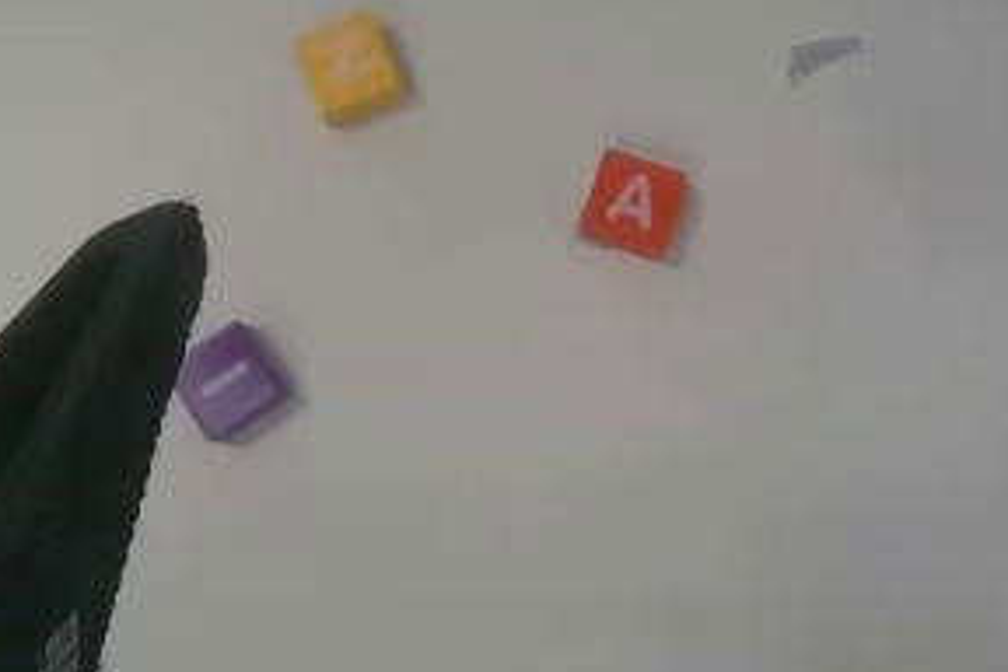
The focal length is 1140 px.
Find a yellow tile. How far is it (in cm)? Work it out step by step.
Location: (348, 61)
Edges: (333, 22), (368, 114)
Apparent span = sqrt((368 - 333)^2 + (114 - 22)^2) = 98 px
True span ≈ 3.4 cm
Depth = focal length * true span / apparent span = 1140 * 3.4 / 98 = 39.6 cm
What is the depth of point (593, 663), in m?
0.375
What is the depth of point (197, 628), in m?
0.377
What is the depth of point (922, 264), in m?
0.394
